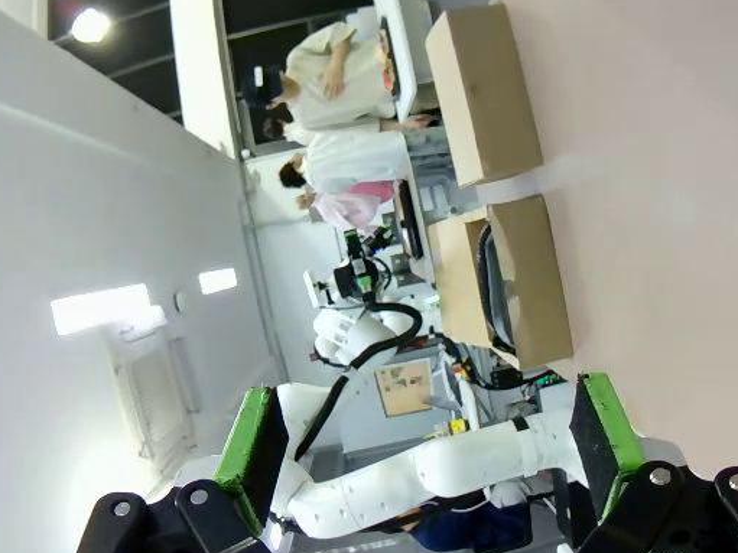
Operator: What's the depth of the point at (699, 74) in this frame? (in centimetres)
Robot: 30.6 centimetres
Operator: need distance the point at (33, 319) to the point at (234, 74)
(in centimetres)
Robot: 495.1 centimetres
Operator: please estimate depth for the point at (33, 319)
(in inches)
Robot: 77.0 inches
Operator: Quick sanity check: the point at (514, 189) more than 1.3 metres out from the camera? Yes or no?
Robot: no
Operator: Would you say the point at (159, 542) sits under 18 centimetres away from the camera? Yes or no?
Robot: yes
